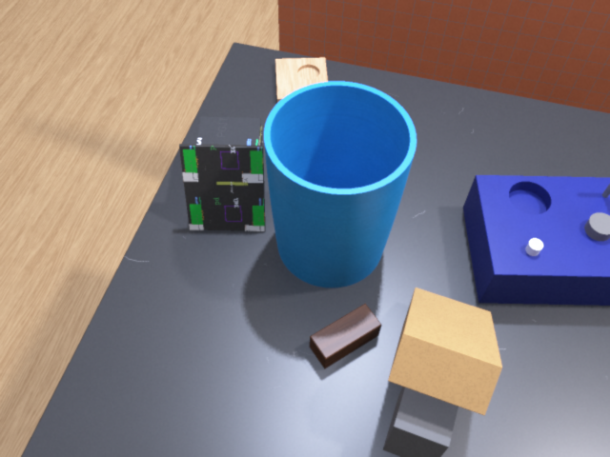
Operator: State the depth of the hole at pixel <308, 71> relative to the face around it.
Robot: About 0.5 cm.
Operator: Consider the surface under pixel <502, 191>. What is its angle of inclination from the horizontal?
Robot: About 0 degrees.
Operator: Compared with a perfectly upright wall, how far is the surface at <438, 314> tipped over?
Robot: About 45 degrees.
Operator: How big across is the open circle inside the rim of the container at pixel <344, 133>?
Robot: About 11.4 cm.
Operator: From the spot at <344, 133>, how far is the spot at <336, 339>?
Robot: About 19.2 cm.
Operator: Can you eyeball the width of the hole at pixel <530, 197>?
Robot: About 4.1 cm.
